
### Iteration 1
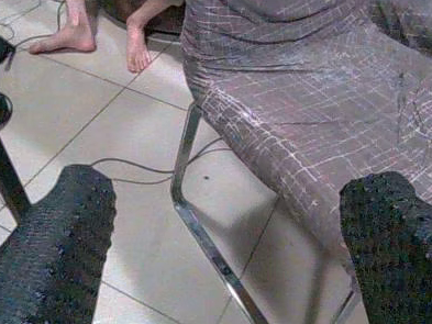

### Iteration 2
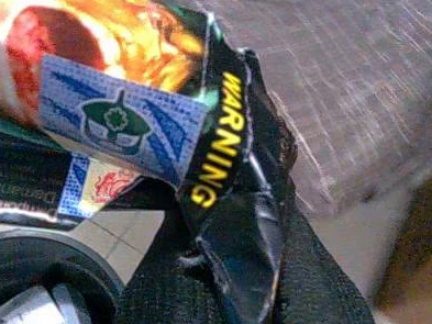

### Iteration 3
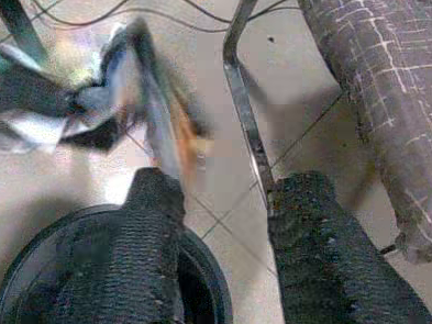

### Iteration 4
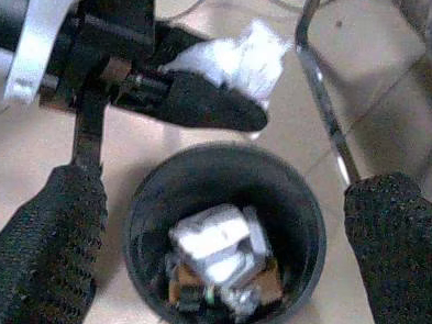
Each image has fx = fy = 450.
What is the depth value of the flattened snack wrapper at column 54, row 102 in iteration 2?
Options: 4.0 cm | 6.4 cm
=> 6.4 cm
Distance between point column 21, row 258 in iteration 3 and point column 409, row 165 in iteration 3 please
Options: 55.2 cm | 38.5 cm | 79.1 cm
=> 38.5 cm
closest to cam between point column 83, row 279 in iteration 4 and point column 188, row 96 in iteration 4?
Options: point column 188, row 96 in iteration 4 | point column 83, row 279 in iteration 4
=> point column 83, row 279 in iteration 4
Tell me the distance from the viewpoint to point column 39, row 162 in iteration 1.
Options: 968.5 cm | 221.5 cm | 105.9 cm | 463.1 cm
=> 105.9 cm
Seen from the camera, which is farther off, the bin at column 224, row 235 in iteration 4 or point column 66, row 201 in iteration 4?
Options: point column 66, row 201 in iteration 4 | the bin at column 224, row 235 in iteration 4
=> the bin at column 224, row 235 in iteration 4
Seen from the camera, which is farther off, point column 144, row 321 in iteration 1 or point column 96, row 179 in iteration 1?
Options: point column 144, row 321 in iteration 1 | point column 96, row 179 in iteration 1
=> point column 144, row 321 in iteration 1
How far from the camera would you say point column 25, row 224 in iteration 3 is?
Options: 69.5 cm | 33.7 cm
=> 69.5 cm
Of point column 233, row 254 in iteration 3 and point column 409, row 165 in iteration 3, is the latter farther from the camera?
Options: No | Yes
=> No
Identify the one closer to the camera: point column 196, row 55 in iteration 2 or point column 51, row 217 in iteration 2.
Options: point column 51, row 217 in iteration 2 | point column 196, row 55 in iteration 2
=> point column 196, row 55 in iteration 2
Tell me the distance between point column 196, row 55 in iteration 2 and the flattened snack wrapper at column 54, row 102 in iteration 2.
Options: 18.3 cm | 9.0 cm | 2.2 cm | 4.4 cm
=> 2.2 cm
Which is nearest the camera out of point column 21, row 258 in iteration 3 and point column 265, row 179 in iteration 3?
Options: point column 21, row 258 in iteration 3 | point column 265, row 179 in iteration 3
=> point column 21, row 258 in iteration 3
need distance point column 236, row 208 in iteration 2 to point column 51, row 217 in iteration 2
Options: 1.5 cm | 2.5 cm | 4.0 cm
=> 4.0 cm
